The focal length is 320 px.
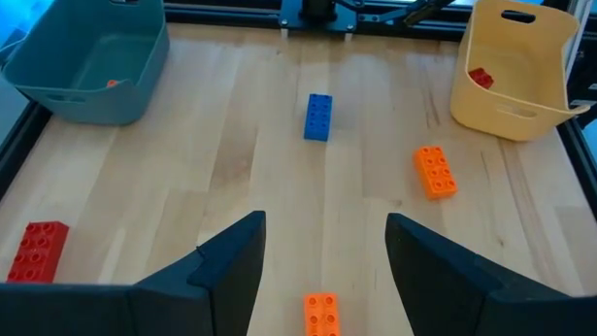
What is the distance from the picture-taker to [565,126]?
445 millimetres

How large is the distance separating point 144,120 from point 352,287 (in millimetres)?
351

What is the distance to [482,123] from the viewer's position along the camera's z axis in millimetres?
419

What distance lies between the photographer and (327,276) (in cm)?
33.5

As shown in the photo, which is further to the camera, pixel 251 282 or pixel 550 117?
pixel 550 117

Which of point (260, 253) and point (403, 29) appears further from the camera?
point (403, 29)

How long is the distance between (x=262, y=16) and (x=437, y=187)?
40.2cm

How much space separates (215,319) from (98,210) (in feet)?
1.240

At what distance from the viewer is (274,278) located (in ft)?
1.091

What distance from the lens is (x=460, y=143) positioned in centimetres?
42.9

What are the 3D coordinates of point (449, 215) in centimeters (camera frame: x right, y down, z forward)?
(18.1, 5.6, 37.5)

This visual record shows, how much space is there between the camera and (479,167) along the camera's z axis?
0.410 meters

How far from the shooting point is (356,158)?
41.2 cm

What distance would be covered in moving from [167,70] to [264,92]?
0.527 ft

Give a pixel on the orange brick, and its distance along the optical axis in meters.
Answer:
(319,316), 0.299 meters

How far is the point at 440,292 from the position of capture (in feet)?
0.234

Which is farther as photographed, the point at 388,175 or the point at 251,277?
the point at 388,175

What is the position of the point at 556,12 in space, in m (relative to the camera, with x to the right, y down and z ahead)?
(0.371, -0.224, 0.451)
